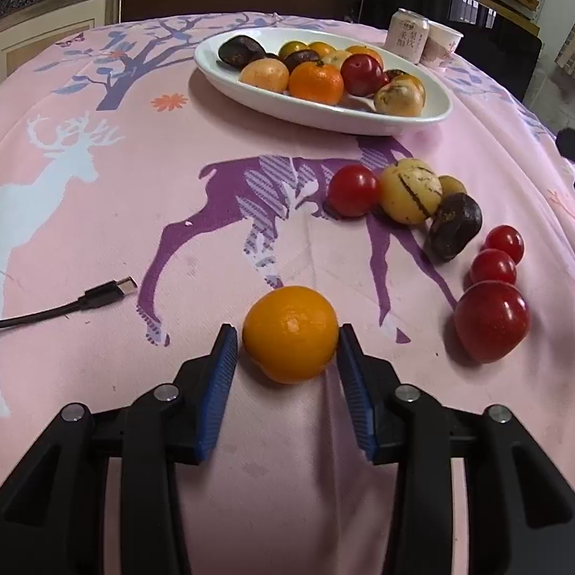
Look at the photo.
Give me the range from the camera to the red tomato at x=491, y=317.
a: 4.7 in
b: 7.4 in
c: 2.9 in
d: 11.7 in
a
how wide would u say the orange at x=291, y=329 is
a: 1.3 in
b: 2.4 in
a
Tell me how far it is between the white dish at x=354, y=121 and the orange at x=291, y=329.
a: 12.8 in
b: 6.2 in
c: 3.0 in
b
